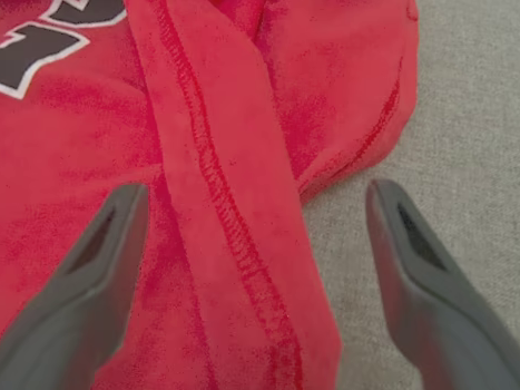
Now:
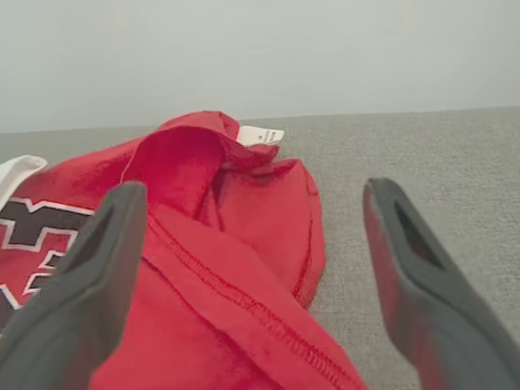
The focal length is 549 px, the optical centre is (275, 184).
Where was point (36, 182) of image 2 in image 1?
out of view
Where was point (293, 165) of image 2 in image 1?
out of view
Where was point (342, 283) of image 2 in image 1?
[433, 135]
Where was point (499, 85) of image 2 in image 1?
out of view
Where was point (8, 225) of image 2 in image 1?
out of view
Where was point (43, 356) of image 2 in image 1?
on the gripper
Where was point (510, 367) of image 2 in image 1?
on the gripper
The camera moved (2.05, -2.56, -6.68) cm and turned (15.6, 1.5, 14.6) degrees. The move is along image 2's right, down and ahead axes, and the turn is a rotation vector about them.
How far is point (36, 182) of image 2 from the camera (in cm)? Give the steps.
Same point in image 1: out of view, so can't triangulate
Estimated depth ≈ 29.3 cm
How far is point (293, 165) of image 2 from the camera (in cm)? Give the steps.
Same point in image 1: out of view, so can't triangulate
Estimated depth ≈ 35.1 cm
